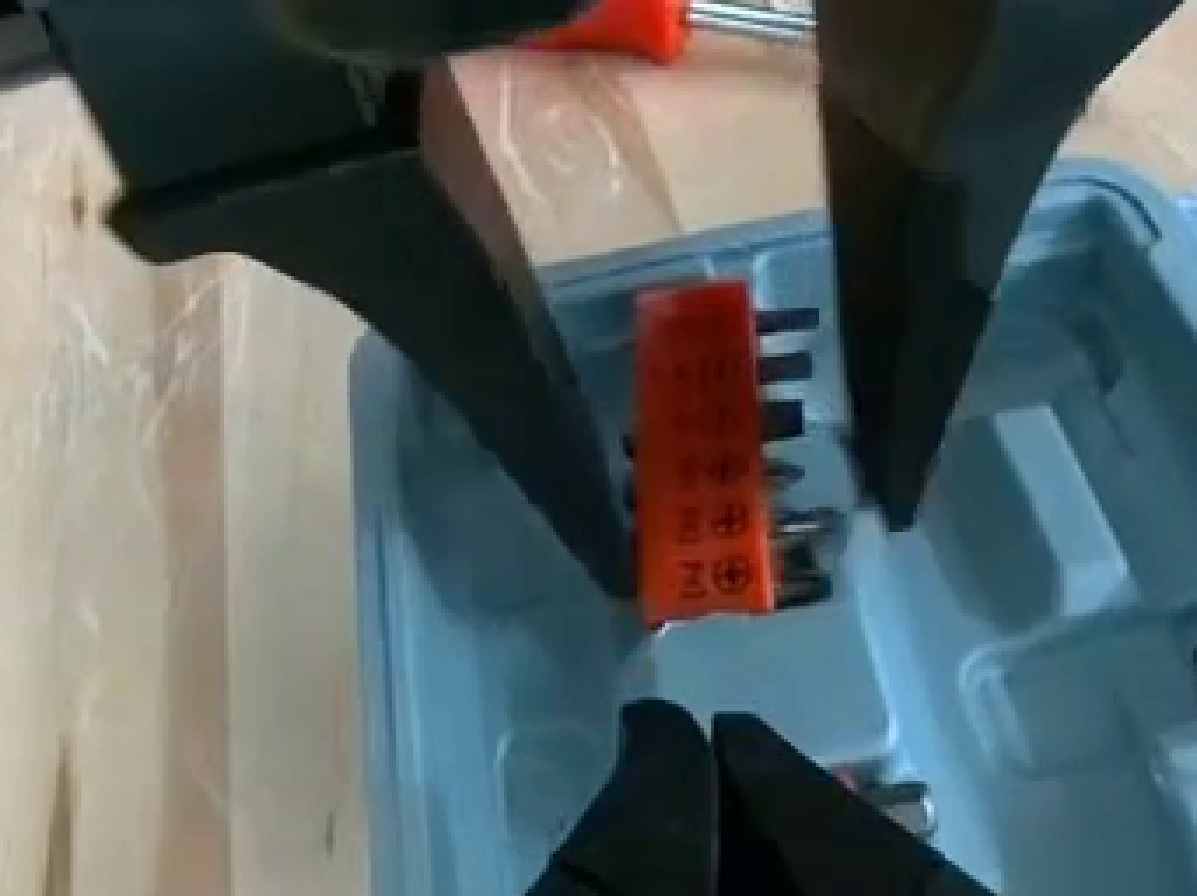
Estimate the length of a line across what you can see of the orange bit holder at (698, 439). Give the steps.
Physical size ≈ 1.8 cm
Edges: (633, 456), (762, 449)
Apparent size = √((762 − 633)² + (456 − 449)²) = 129 px
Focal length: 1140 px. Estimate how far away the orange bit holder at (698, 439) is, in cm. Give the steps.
Depth = focal length × physical size / apparent size = 1140 × 1.8 / 129 = 15.9 cm
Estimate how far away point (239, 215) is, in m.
0.108
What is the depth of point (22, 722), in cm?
17.2
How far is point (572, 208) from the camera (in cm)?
21.6
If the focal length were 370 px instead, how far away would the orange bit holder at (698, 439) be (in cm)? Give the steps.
Depth = focal length × physical size / apparent size = 370 × 1.8 / 129 = 5.2 cm
